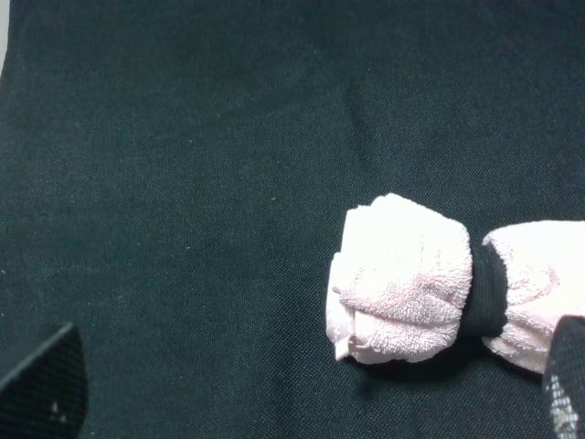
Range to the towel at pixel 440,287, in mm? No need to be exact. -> 307 millimetres from the camera.
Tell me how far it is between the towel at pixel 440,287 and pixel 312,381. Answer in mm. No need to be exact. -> The distance is about 104 millimetres.
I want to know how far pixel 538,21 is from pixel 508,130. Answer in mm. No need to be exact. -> That's roughly 145 millimetres.
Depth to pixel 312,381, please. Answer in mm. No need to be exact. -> Close to 351 millimetres.
